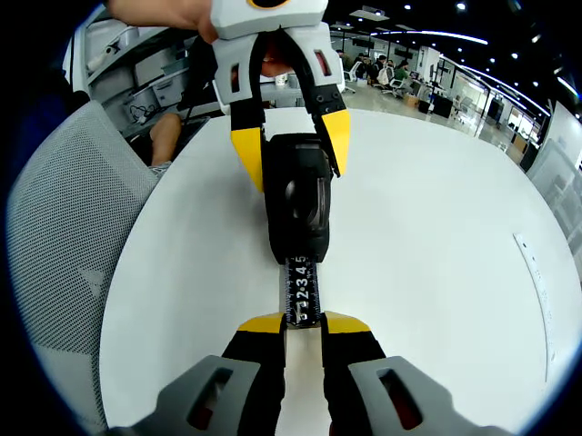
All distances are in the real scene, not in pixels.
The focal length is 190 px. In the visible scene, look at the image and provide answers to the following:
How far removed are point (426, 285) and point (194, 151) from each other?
1.291 feet

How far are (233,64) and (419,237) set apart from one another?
0.23 metres

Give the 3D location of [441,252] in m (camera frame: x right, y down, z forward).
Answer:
(0.149, 0.031, 0.159)

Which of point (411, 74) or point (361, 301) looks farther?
point (411, 74)

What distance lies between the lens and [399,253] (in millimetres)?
161

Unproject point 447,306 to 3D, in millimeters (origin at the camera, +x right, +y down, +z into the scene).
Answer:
(134, 75, 122)

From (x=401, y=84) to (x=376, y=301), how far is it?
5.82 metres

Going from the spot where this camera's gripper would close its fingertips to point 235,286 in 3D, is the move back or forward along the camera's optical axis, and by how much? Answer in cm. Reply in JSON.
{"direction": "forward", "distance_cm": 1.9}

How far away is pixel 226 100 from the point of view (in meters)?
0.11

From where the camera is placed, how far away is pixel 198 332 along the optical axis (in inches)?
4.62

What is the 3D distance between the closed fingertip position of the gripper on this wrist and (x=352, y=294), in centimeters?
4.1

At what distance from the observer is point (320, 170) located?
11.7cm

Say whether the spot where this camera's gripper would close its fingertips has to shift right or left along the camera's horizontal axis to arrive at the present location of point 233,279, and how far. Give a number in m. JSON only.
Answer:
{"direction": "left", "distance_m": 0.058}

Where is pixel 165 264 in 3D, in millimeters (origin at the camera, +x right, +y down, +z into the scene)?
(-130, 41, 155)

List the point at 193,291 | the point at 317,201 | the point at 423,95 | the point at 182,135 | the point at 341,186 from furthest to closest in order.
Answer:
the point at 423,95 > the point at 182,135 > the point at 341,186 > the point at 193,291 > the point at 317,201

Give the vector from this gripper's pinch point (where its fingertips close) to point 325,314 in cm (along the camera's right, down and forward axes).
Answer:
(1.2, -0.8, -2.3)

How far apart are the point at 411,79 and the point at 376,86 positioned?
1.06m

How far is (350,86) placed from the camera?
410.2 centimetres

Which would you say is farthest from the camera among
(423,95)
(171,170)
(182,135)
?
(423,95)

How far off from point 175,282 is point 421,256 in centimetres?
23.2

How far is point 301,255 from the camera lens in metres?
0.14

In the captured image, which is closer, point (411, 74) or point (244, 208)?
point (244, 208)

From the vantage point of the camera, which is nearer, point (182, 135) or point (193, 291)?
point (193, 291)

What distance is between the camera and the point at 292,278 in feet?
0.43

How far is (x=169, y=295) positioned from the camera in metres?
0.14

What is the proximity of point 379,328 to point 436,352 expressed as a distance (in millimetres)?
60

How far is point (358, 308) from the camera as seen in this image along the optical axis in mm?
132
